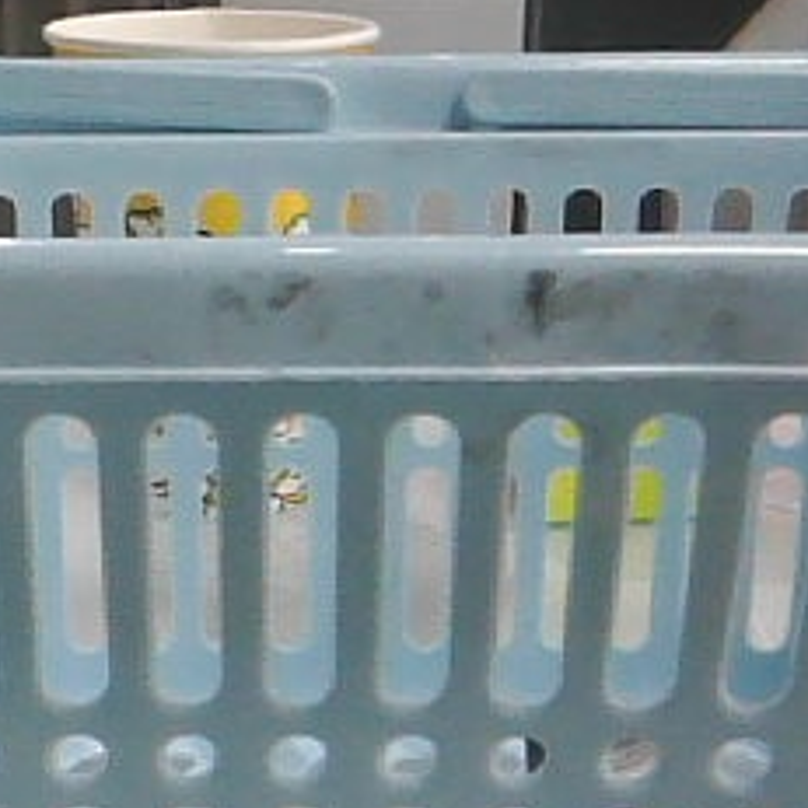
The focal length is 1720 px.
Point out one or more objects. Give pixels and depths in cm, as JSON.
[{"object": "yellow popcorn paper cup", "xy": [201, 33], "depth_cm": 68.1}]
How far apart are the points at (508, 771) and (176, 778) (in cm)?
5.8
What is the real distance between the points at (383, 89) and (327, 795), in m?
0.23
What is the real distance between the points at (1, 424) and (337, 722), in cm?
7.6
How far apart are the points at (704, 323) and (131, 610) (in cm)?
10.3
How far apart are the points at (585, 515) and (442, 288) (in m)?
0.05
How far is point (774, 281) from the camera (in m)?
0.24
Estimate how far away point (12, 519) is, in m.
0.28
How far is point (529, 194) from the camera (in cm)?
44.4
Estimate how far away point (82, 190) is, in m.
0.45
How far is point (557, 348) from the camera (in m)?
0.24
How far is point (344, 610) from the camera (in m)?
0.28
